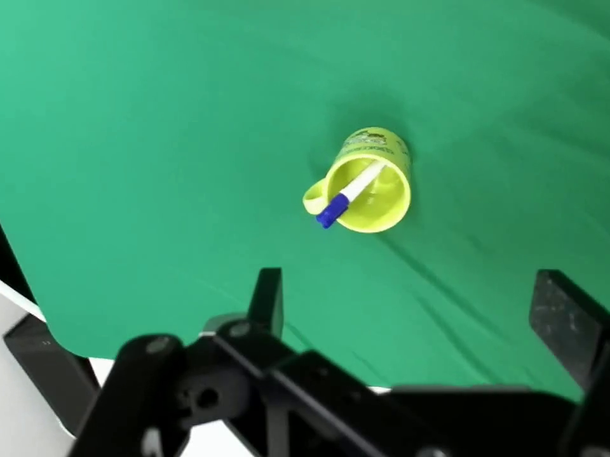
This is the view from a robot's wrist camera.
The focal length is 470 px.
(1) What depth would a depth sensor at the camera report for the marker located at column 350, row 191 in millimeters? A rough figure will do.
Solution: That's 476 millimetres.
(2) camera distance: the handle located at column 313, row 207 less than point column 515, row 357?
Solution: Yep
(3) what depth is the mug located at column 370, row 146 at
Give it in millimeters. A rough figure will do.
Solution: Around 475 millimetres.
(4) Tell me the distance between the camera and point column 142, row 176. Give it in millimeters. A rough figure will do.
Solution: Maybe 629 millimetres.
(5) Report the depth value at point column 230, row 424. Give it in millimeters. A rough figure will do.
Solution: Looks like 115 millimetres.
(6) Need depth of point column 331, row 338 from the camera. Give it in millimeters. A rough figure will do.
Solution: It's about 696 millimetres away.
(7) What distance separates point column 286, row 193 from the camera in millimeters? A rough figure will do.
Solution: That's 594 millimetres.
(8) Along the viewing direction, how far away is point column 191, row 241 in millimeters? A rough figure will do.
Solution: 666 millimetres.
